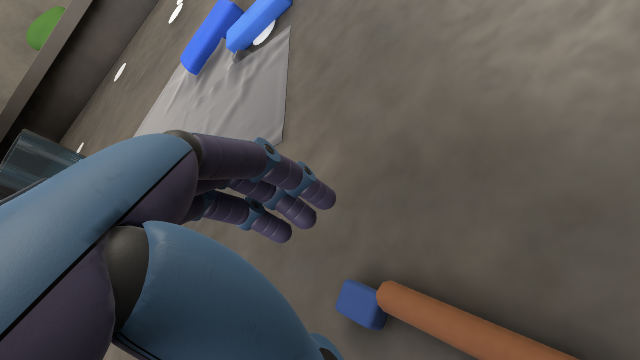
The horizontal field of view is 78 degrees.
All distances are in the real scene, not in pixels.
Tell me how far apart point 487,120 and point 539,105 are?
0.109 feet

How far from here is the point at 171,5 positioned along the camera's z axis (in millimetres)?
1268

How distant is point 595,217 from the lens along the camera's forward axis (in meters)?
0.207

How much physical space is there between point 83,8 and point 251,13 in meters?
1.097

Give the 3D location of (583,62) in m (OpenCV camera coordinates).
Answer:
(0.165, -0.073, 0.247)

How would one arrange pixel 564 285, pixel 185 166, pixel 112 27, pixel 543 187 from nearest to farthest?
pixel 185 166
pixel 564 285
pixel 543 187
pixel 112 27

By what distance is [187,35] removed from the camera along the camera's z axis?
37.80 inches

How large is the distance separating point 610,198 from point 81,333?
0.237 metres

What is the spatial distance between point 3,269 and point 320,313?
0.264 m

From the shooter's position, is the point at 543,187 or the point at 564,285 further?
the point at 543,187

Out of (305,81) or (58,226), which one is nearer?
(58,226)

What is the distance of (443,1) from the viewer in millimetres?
364

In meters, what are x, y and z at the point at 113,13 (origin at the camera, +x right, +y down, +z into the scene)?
(-0.765, -0.617, 1.466)

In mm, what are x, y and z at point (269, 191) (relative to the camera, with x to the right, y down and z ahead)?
(-27, 6, 215)

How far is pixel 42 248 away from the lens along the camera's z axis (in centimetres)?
6.8

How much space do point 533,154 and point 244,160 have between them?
0.598ft

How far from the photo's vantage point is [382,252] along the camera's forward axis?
29.0 centimetres

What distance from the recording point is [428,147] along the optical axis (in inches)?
11.92

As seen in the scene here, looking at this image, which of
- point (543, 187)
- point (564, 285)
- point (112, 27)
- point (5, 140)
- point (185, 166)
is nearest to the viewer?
point (185, 166)

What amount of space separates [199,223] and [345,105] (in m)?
0.246

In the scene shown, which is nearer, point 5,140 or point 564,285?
point 564,285

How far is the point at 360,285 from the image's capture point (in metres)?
0.269

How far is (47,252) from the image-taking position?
0.068m
